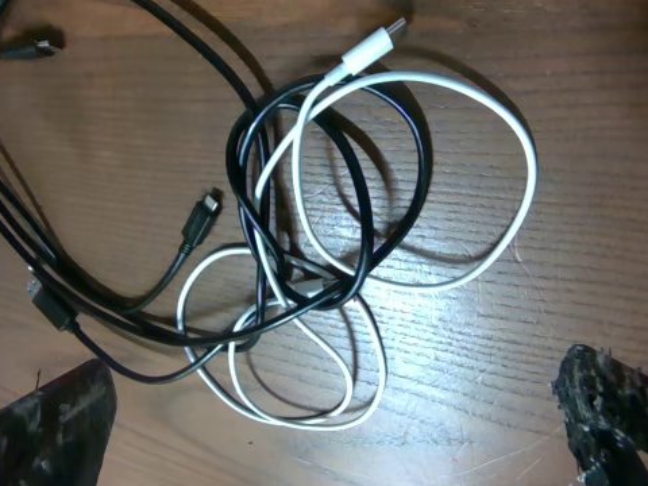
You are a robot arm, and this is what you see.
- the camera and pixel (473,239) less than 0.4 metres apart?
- yes
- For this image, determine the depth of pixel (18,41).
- 0.204 metres
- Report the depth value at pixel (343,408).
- 0.227 metres
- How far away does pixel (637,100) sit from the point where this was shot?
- 0.135 metres
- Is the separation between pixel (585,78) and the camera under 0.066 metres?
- no
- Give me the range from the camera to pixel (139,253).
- 0.233 metres
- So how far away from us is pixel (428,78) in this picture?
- 0.146 metres
